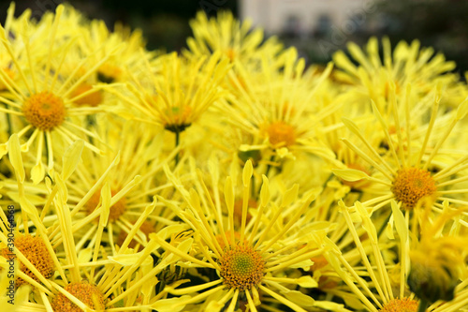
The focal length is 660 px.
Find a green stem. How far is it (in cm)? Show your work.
Position in the image: (177, 144)
Endpoints: (176, 165), (178, 130)
Apparent size = sqrt((178 - 176)^2 + (165 - 130)^2) = 35 px
Real size: about 1.8 cm
Depth = focal length * real size / apparent size = 660 * 1.8 / 35 = 33.9 cm
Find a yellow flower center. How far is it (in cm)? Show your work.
Position in the image: (80, 294)
Endpoints: (52, 302), (103, 295)
Apparent size = sqrt((103 - 52)^2 + (302 - 295)^2) = 51 px
Real size: about 2.0 cm
Depth = focal length * real size / apparent size = 660 * 2.0 / 51 = 25.9 cm
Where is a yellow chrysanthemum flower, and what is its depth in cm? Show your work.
Position in the image: (276, 110)
Endpoints: (229, 77), (332, 156)
Apparent size = sqrt((332 - 229)^2 + (156 - 77)^2) = 130 px
Real size: about 7.7 cm
Depth = focal length * real size / apparent size = 660 * 7.7 / 130 = 39.1 cm
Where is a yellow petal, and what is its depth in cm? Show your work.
Position in the image: (16, 156)
Endpoints: (11, 135), (21, 182)
Apparent size = sqrt((21 - 11)^2 + (182 - 135)^2) = 48 px
Real size: about 1.9 cm
Depth = focal length * real size / apparent size = 660 * 1.9 / 48 = 26.1 cm
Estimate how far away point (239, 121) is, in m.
0.371
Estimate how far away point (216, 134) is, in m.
0.388
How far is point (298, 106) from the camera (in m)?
0.401
